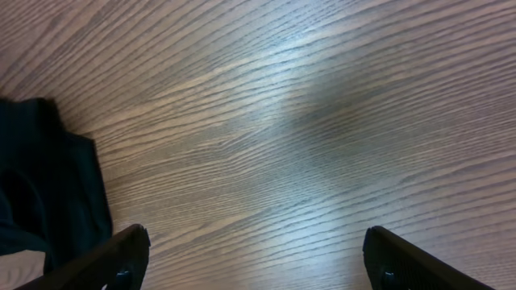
### Fingertips to the dark fabric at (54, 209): how far? Measure in cm. Format: JSON
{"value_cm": 34.2}

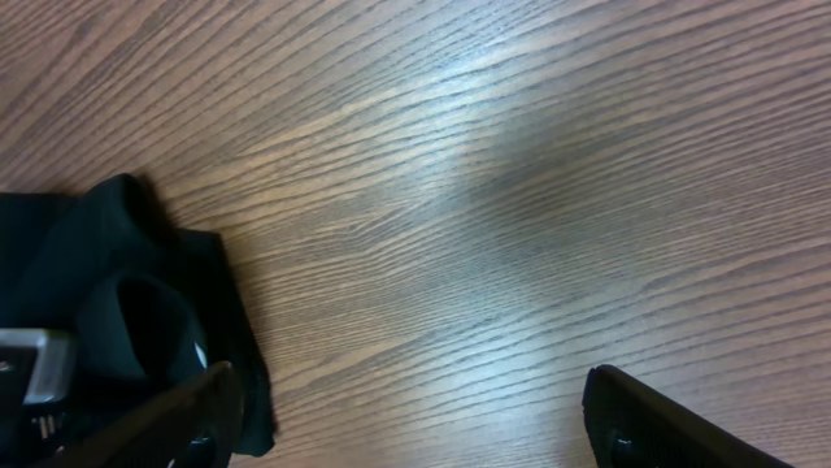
### Fingertips to the black cloth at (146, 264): how far? Measure in cm. Format: JSON
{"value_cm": 27.7}

